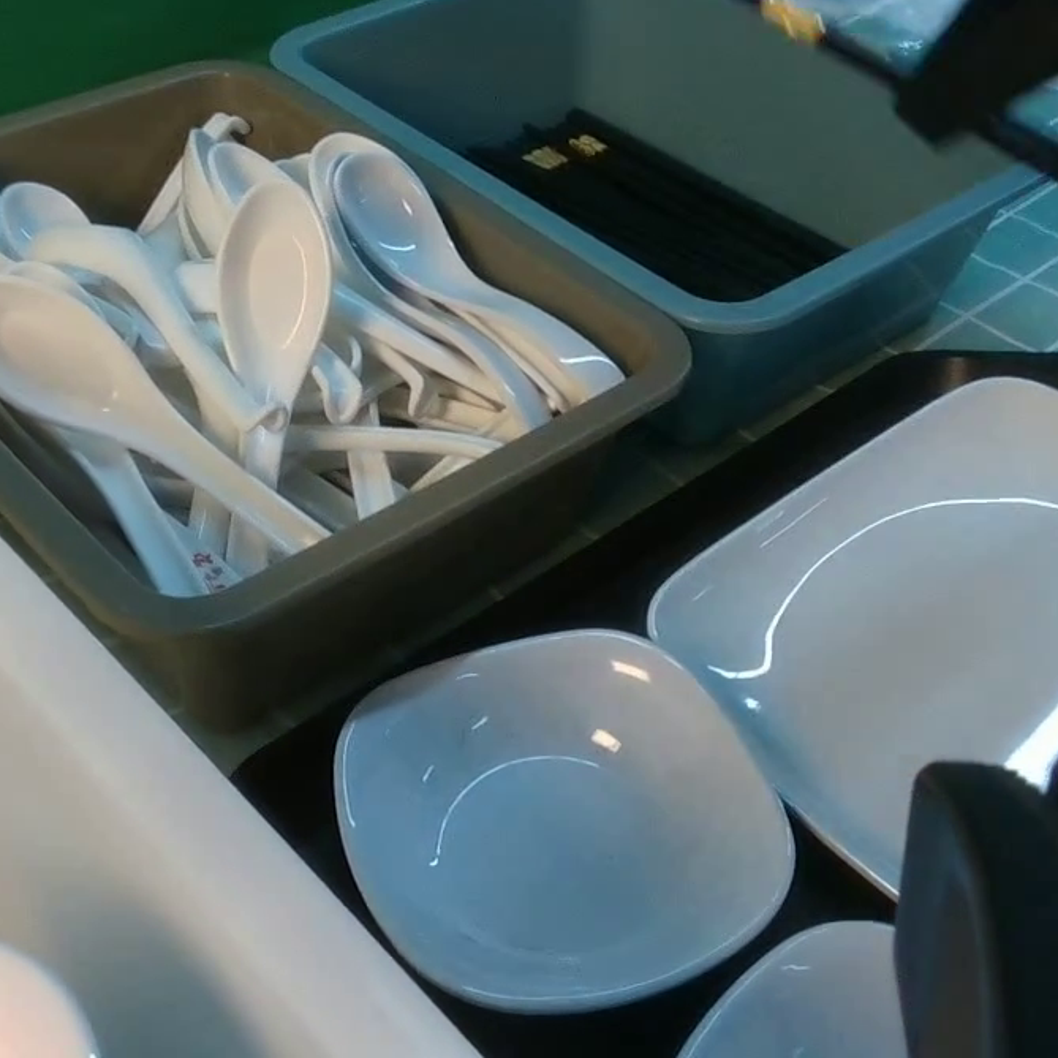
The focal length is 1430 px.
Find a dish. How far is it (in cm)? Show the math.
Location: (555, 802)
Opposite edges: (361, 892), (749, 757)
Apparent size = √((749 − 361)² + (892 − 757)²) = 411 px
Real size ≈ 12.5 cm
Distance = focal length × real size / apparent size = 1430 × 12.5 / 411 = 43.5 cm
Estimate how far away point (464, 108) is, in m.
0.732
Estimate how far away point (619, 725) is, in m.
0.457
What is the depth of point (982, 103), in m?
0.398
